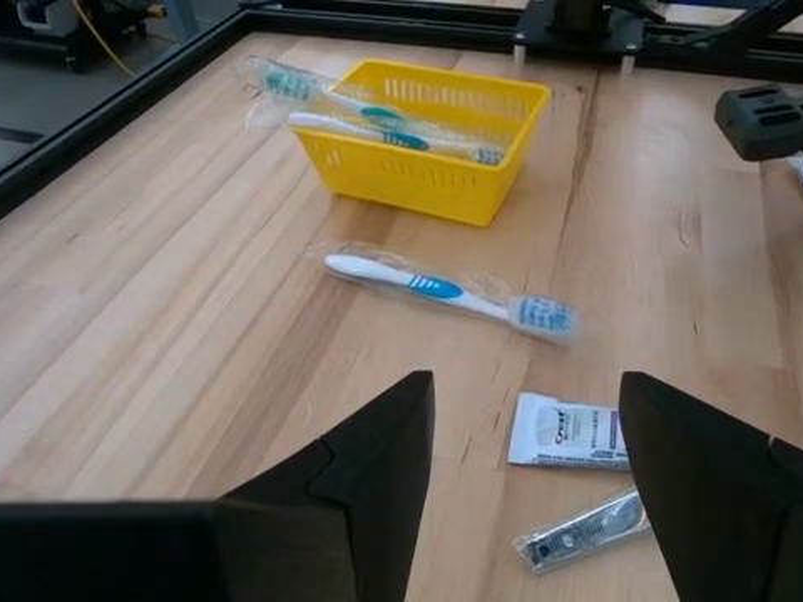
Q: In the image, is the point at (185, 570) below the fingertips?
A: Yes.
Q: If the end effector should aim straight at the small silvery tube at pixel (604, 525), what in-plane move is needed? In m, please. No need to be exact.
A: Right 0.04 m / down 0.11 m.
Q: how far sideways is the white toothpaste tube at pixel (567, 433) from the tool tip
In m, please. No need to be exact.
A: Right 0.03 m.
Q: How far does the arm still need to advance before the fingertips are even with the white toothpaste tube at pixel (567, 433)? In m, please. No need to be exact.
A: 0.12 m.
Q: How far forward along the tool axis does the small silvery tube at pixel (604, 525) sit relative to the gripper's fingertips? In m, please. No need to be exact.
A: 0.08 m.
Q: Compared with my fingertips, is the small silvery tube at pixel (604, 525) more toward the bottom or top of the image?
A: Bottom.
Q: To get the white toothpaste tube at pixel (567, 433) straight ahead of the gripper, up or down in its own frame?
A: Down.
